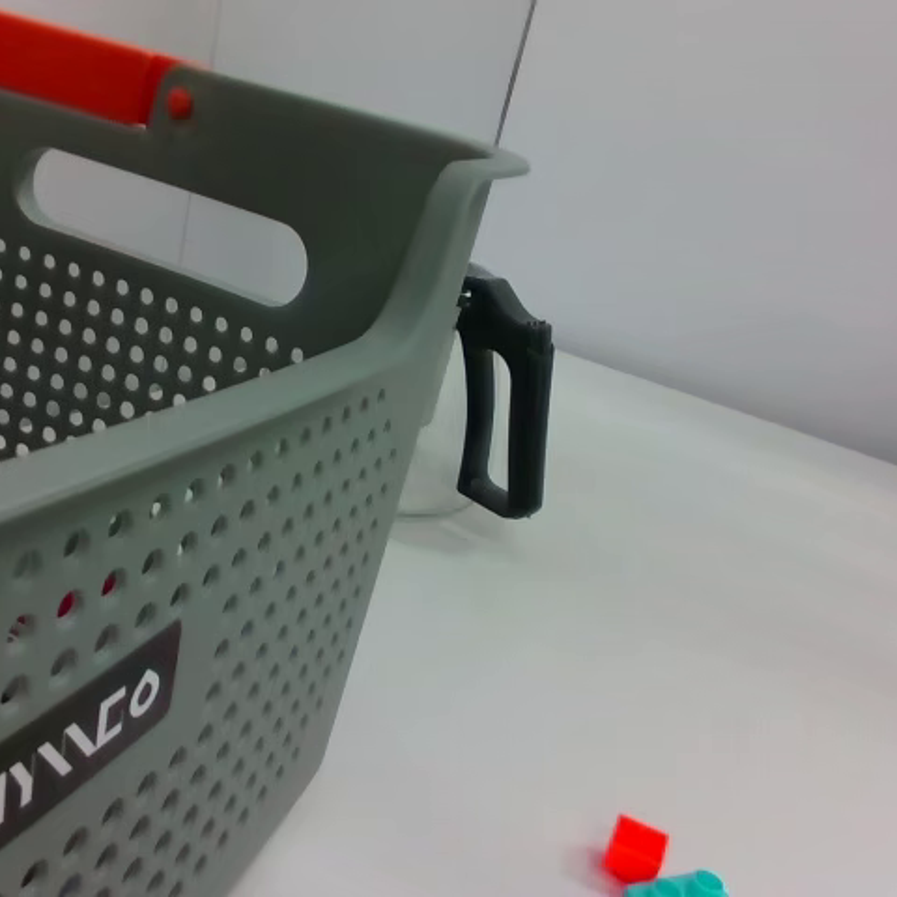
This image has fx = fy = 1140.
If I tell you to grab whichever is farther left in the image, which do you take, the black handle at x=498, y=326 or the orange handle at x=107, y=79?
the orange handle

If this photo were rotated 90 degrees counterclockwise, would the red block at x=636, y=854 be above or below the black handle at x=498, y=326?
above

Supposing the image were spun a quarter turn four times, would the orange handle at x=107, y=79 lie to the right or left of the red block at x=636, y=854?
left

In 'the red block at x=636, y=854 is ___ the camera than the black handle at x=498, y=326', which phrase, farther from or closer to, would make the sentence right?
closer to

